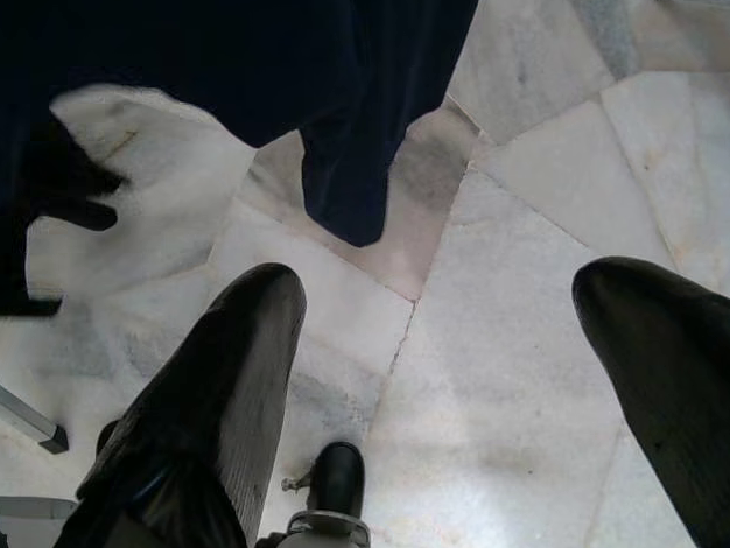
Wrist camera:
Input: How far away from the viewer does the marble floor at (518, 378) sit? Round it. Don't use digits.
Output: sixty-six centimetres
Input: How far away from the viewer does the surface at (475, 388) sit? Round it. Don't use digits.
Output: sixty-six centimetres
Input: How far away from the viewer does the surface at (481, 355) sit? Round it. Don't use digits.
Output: sixty-six centimetres
